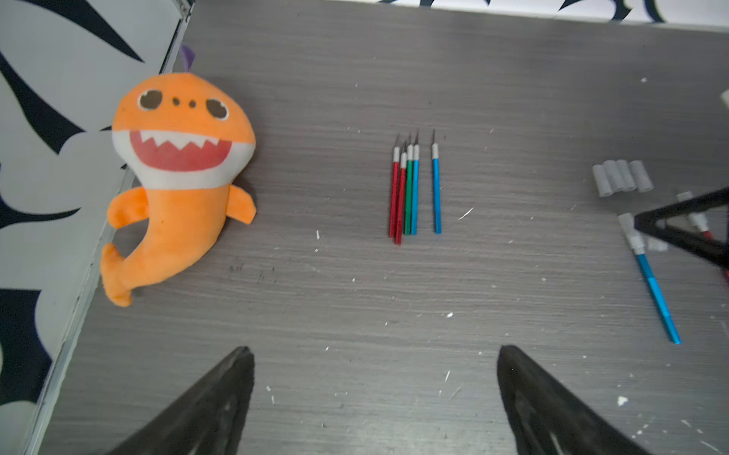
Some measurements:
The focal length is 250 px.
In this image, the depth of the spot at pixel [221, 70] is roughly 15 inches.
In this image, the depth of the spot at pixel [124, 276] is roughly 10 inches.
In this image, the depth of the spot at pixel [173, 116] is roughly 10 inches.
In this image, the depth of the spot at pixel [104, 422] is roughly 10 inches.
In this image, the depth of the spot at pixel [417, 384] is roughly 11 inches.
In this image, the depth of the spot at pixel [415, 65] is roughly 16 inches.
